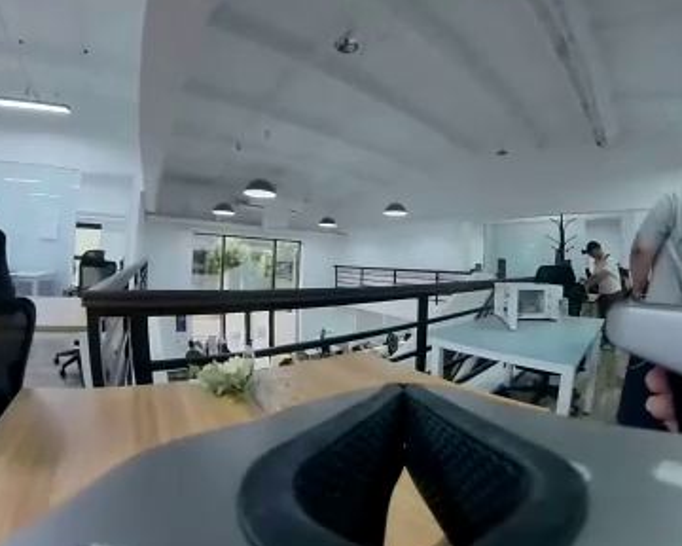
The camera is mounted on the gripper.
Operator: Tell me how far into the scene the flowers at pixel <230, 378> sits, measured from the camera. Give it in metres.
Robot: Approx. 0.85 m
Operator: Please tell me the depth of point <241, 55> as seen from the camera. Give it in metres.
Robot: Approx. 3.07 m
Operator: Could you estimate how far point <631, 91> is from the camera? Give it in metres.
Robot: Approx. 2.12 m
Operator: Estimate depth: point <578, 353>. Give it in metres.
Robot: Approx. 1.04 m
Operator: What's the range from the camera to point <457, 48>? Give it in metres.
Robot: Approx. 2.52 m
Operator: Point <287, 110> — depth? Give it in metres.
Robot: Approx. 4.31 m
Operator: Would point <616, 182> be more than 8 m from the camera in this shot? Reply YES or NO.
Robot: NO
